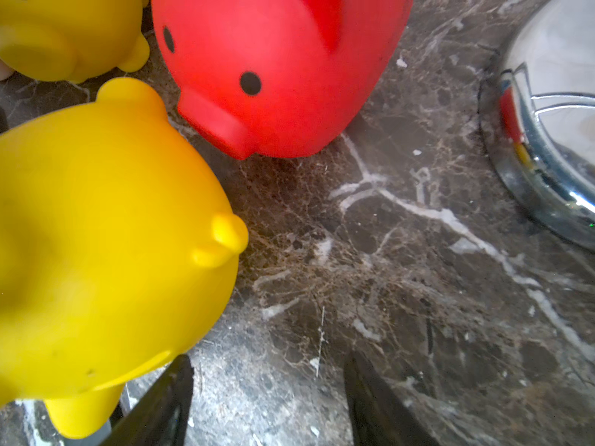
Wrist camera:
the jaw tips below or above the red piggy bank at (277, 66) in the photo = Below.
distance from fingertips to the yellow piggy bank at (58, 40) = 188 millimetres.
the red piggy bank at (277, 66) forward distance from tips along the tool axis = 33 millimetres.
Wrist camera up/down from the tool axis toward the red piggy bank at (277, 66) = Up.
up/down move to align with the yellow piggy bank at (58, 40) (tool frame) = 110 millimetres up.
